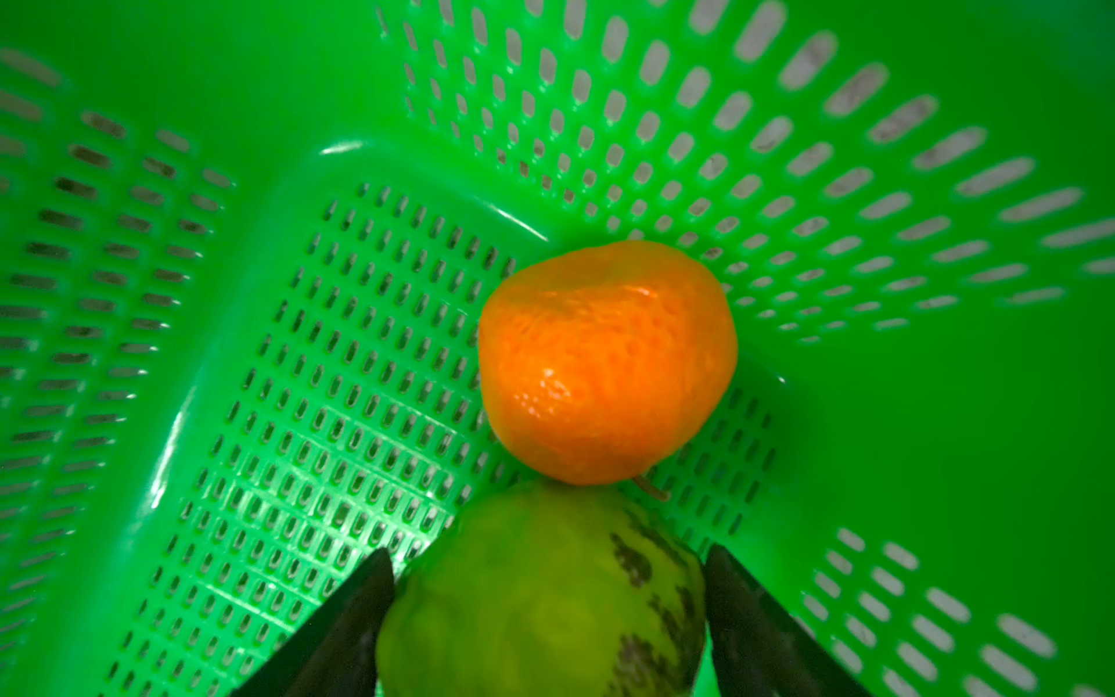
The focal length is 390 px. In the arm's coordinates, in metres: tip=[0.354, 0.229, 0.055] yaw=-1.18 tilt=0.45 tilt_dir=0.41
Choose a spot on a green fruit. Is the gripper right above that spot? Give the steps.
Green fruit: at (542, 599)
Going straight down, the gripper lands at: (551, 568)
Error right in the picture ≈ -0.002 m
Error up in the picture ≈ 0.008 m (measured parallel to the ground, though from here the point appears below the landing spot)
Picture right, in the arm's axes = (cos(yaw), sin(yaw)) = (cos(-1.18), sin(-1.18)) = (0.381, -0.925)
Picture up, in the arm's axes = (-sin(yaw), cos(yaw)) = (0.925, 0.381)
Move = error right × picture right + error up × picture up = -0.002 × (0.381, -0.925) + 0.008 × (0.925, 0.381) = (0.007, 0.005) m
Goal = tip + move = (0.354, 0.229) + (0.007, 0.005) = (0.361, 0.234) m
Distance to move = √(0.007² + 0.005²) = 0.009 m
Lined up (within 0.02 m)? 0.009 < 0.02, so yes
